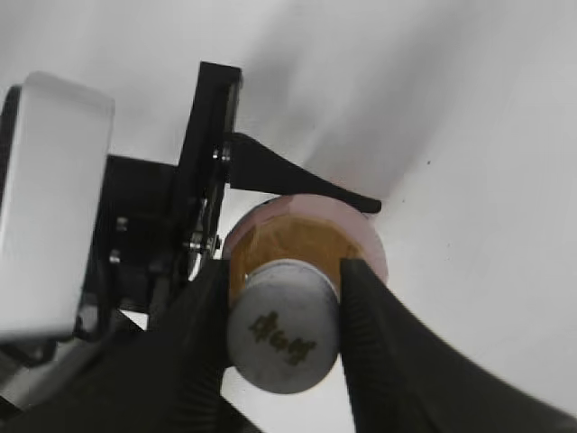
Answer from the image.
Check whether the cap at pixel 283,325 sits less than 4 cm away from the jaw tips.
yep
